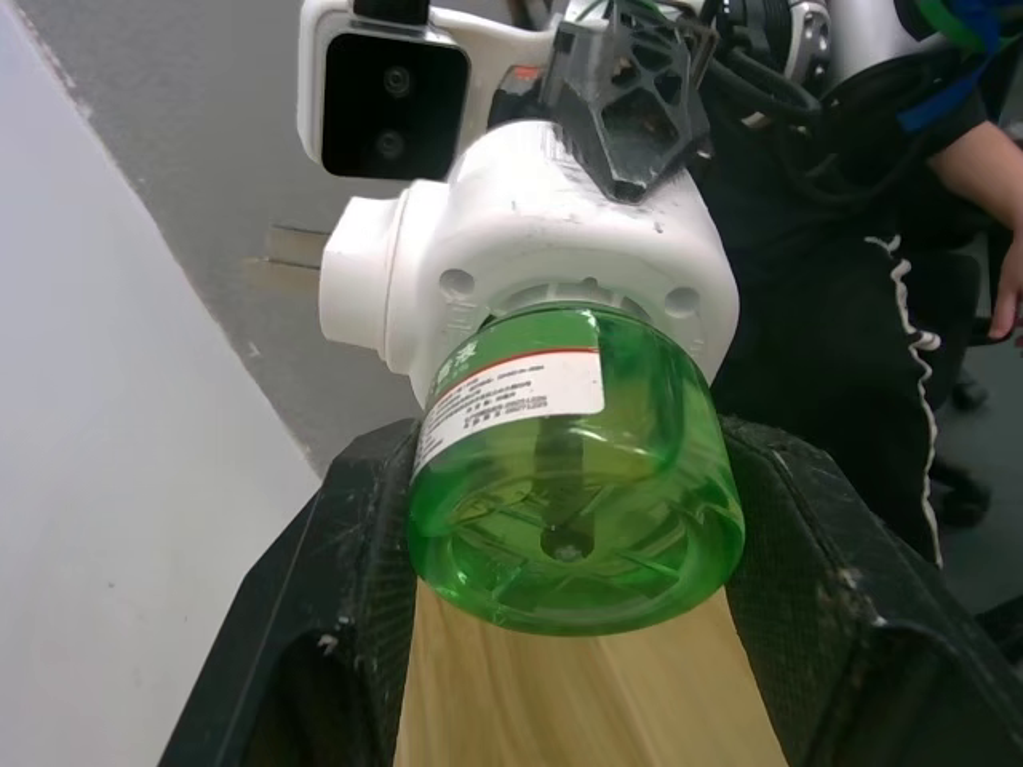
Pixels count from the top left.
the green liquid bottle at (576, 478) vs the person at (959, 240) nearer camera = The green liquid bottle.
